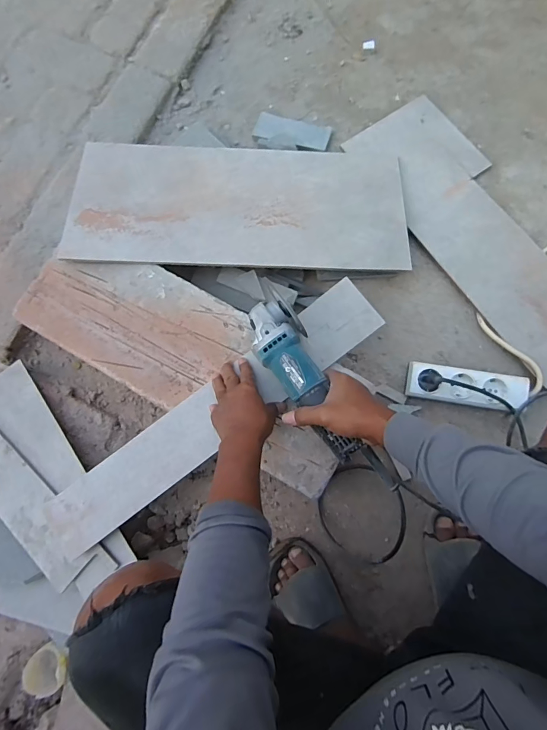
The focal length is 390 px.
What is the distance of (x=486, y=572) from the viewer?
420mm

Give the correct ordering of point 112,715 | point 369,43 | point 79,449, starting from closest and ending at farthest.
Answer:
point 112,715 < point 79,449 < point 369,43

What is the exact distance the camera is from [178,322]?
2.126 feet

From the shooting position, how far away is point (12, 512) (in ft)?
2.106

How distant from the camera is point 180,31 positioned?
2.733ft

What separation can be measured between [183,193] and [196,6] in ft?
1.581

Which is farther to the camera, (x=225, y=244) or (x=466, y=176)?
(x=466, y=176)

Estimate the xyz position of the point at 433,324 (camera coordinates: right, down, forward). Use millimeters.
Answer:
(294, -74, 715)

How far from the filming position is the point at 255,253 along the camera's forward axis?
26.49 inches

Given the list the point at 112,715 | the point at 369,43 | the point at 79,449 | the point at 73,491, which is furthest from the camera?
the point at 369,43

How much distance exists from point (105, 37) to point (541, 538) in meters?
1.146

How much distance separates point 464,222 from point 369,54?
1.472 ft

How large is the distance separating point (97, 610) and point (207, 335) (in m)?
0.401

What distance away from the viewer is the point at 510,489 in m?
0.339

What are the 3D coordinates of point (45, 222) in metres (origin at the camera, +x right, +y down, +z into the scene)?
(-0.442, -0.276, 0.755)

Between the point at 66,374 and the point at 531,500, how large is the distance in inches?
29.67

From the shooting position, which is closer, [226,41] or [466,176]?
[466,176]

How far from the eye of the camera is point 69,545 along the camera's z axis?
60.3 cm

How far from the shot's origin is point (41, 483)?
0.652 metres

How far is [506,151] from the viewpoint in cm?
76.3

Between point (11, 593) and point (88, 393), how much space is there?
34.6 centimetres

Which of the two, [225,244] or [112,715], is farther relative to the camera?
[225,244]

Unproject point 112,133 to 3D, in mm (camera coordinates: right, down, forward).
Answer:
(-325, -466, 784)
